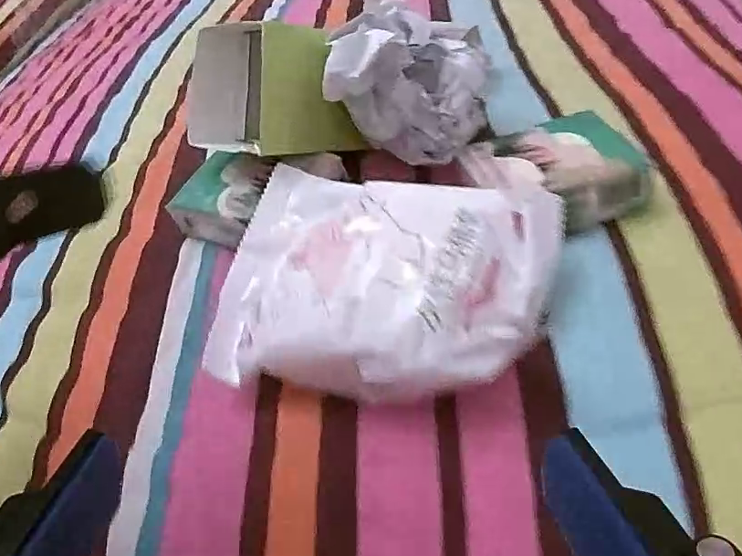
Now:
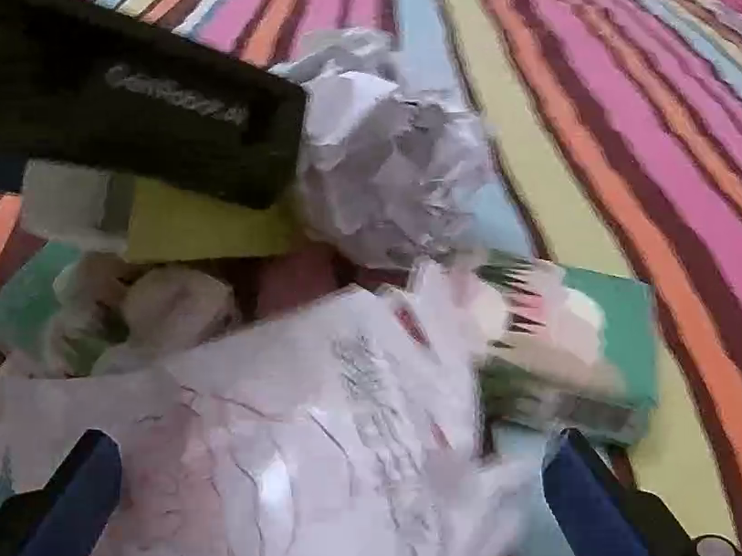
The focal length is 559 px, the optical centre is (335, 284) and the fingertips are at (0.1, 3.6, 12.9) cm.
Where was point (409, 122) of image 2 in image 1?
[412, 58]
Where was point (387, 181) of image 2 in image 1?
[402, 99]
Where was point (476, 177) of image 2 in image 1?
[470, 87]
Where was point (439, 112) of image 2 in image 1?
[438, 48]
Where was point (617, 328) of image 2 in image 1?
[601, 142]
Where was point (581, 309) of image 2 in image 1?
[574, 140]
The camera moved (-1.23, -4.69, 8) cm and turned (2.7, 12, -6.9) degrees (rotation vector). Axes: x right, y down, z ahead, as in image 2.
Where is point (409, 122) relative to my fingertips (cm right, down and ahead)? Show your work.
Match in image 1: (412, 58)
Lens distortion: too large to triangulate
Depth ~ 14.9 cm
Right of the camera ~ 2.0 cm
Down from the camera ~ -4.5 cm
Offset = (right, down, depth) - fingertips = (2.0, -4.5, 14.9) - (0.1, 3.6, 12.9) = (1.9, -8.1, 2.0) cm
Would closing now pinch that exact spot? no
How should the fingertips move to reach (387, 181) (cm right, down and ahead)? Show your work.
Match in image 1: (402, 99)
Lens distortion: too large to triangulate
Depth ~ 15.6 cm
Right of the camera = (x - centre x) * depth / focal length = (387 - 335) * 15.6 / 559 = 1.5 cm
Down from the camera = (y - centre y) * depth / focal length = (181 - 284) * 15.6 / 559 = -2.9 cm
Offset = (right, down, depth) - fingertips = (1.5, -2.9, 15.6) - (0.1, 3.6, 12.9) = (1.4, -6.5, 2.7) cm
Would closing now pinch that exact spot? no
